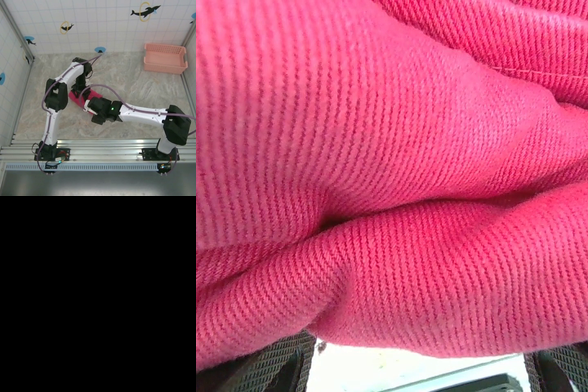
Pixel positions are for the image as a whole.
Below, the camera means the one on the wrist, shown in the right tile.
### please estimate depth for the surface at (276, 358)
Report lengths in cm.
7.2

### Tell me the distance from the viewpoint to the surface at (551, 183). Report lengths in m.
0.074

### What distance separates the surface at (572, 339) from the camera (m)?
0.055

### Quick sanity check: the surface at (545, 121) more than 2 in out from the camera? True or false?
True.

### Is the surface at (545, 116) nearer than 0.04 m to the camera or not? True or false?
False.

